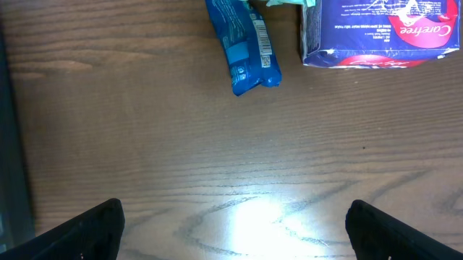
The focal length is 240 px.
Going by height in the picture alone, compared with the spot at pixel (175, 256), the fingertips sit higher.
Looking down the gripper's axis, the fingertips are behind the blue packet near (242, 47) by 7 inches.
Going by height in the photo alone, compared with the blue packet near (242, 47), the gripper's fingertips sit lower.
